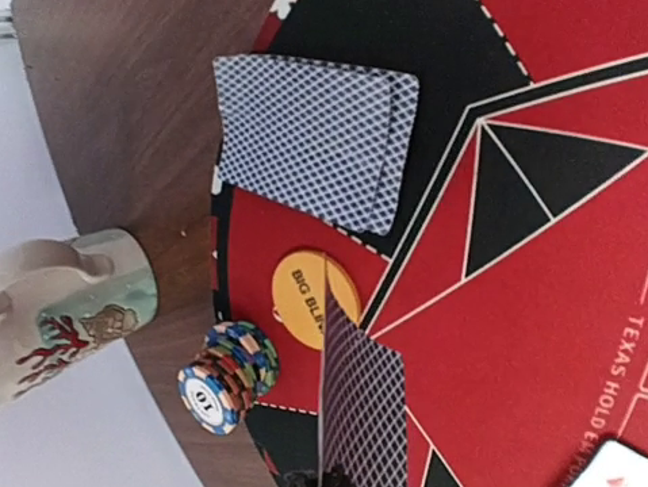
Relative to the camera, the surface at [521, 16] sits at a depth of 12.6 centimeters.
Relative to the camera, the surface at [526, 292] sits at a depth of 15.2 centimeters.
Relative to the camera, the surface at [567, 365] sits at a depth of 14.8 centimeters.
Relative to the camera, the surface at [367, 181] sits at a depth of 17.4 centimeters.
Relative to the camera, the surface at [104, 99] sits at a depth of 27.8 centimeters.
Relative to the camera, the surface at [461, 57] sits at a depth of 14.2 centimeters.
